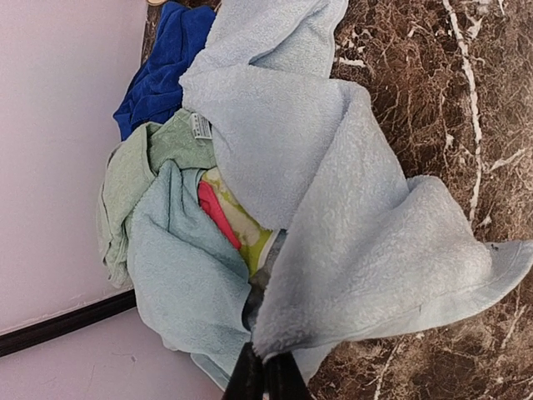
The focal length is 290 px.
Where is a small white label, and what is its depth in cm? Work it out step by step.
Position in the image: (201, 125)
Edges: (197, 114), (203, 138)
Size in pixels = √((203 - 197)² + (138 - 114)²) = 25 px
Real size ≈ 2.5 cm
Depth = focal length · real size / size in pixels = 290 · 2.5 / 25 = 29.0 cm
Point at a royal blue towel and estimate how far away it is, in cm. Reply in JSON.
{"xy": [154, 93], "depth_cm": 38.3}
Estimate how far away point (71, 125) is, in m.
0.41
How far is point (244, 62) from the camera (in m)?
0.27
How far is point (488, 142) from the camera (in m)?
0.17
